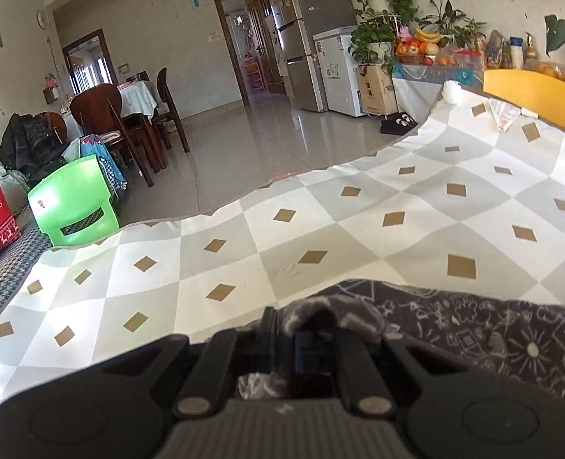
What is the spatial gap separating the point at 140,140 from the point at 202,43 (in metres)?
2.644

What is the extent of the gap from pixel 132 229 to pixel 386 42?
1.930m

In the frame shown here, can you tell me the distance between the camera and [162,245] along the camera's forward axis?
71.5 centimetres

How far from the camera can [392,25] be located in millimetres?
1680

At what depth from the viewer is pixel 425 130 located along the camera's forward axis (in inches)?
34.02

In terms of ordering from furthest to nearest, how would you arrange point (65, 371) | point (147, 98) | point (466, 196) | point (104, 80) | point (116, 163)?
point (104, 80)
point (147, 98)
point (116, 163)
point (466, 196)
point (65, 371)

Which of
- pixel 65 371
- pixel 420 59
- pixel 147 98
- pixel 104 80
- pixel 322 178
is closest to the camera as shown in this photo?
pixel 65 371

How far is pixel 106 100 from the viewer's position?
163.9 cm

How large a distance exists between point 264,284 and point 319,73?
99.40 inches

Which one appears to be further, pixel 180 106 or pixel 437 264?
pixel 180 106

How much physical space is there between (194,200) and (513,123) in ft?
4.854

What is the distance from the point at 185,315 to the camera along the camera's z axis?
47.5cm

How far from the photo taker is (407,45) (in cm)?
163.7

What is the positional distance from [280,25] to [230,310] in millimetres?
3094

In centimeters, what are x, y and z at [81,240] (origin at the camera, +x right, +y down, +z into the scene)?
(-62.7, 2.6, 80.8)

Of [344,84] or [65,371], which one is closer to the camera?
[65,371]

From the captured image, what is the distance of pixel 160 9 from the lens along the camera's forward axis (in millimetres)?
3338

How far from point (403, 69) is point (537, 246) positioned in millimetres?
1709

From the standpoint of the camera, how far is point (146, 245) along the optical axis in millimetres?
712

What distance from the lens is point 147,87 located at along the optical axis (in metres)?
2.098

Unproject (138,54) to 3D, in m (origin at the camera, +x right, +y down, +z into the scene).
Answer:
(-2.078, -2.559, 3.553)

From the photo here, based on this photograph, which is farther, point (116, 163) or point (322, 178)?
point (116, 163)

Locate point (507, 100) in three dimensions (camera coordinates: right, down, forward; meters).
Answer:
(0.610, -0.361, 0.613)
